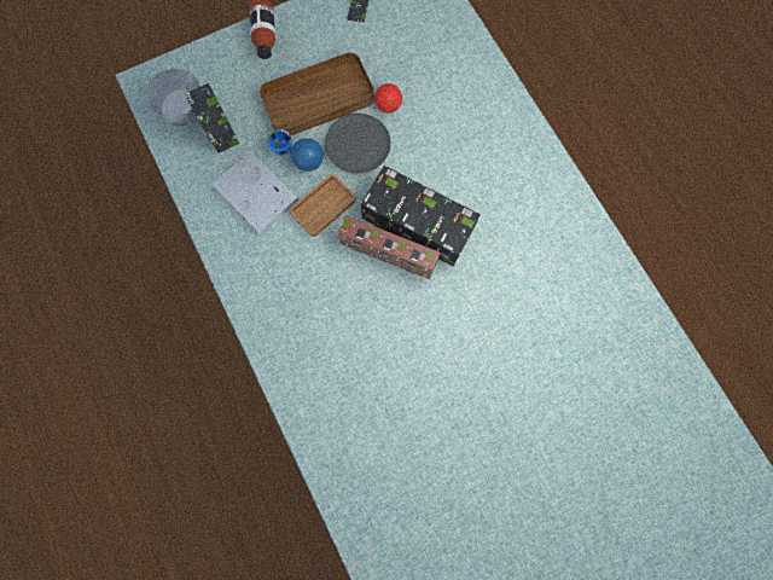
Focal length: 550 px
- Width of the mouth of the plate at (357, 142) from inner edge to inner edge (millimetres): 135 mm
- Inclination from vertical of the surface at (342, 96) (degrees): 90°
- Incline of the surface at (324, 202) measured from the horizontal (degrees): 0°
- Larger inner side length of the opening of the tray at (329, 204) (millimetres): 111 mm
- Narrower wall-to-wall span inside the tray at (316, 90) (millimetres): 116 mm
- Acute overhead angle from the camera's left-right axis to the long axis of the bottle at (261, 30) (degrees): 84°
